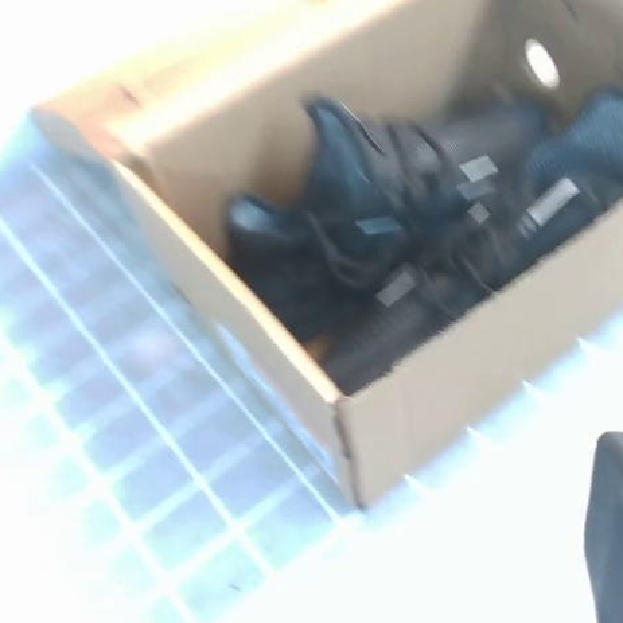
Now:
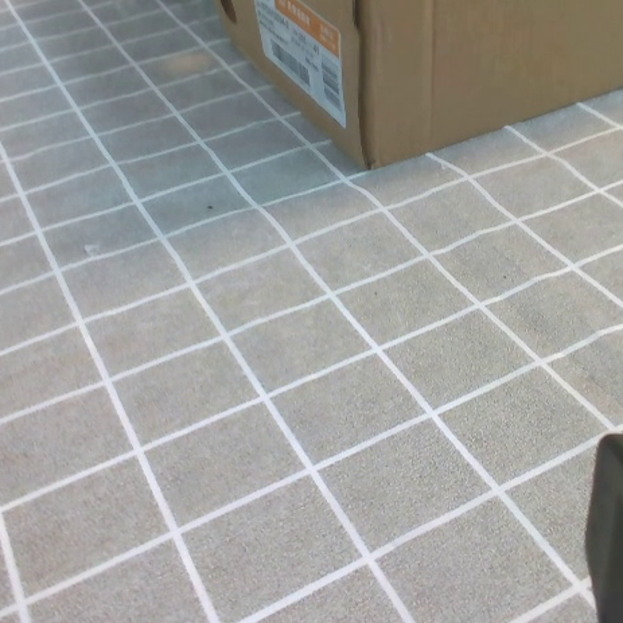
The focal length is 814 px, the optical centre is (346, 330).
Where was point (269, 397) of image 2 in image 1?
out of view
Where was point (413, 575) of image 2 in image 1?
out of view
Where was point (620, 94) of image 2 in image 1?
[560, 367]
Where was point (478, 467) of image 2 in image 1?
out of view
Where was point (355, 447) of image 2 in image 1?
out of view
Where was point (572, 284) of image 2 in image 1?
out of view
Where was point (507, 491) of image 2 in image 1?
out of view
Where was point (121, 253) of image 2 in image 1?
out of view
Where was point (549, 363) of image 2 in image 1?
out of view
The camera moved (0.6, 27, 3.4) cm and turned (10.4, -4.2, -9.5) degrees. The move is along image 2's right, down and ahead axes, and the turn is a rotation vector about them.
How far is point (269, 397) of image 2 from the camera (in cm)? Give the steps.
In image 1: out of view, so can't triangulate
Estimated depth ≈ 30.1 cm
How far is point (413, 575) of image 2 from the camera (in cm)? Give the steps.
In image 1: out of view, so can't triangulate
Estimated depth ≈ 24.5 cm
